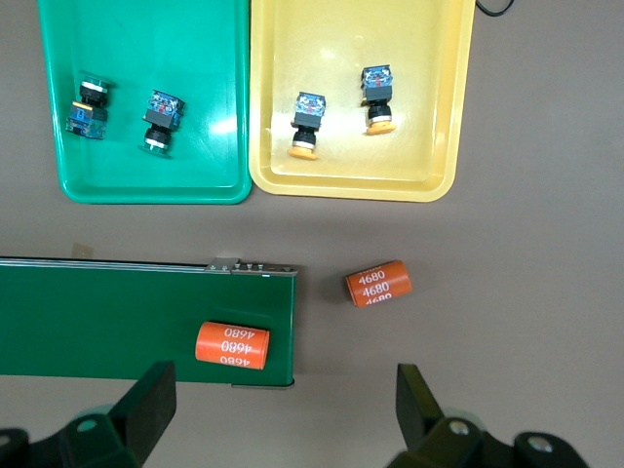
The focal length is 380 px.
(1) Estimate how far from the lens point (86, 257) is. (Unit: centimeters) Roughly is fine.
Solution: roughly 53 centimeters
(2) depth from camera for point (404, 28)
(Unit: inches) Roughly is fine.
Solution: roughly 19 inches
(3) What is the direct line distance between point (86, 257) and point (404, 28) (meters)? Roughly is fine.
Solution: roughly 0.53 meters
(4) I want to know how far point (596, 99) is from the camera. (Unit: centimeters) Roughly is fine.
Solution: roughly 49 centimeters
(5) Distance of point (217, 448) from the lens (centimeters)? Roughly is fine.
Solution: roughly 59 centimeters
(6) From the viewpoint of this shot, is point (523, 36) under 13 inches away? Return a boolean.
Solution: false
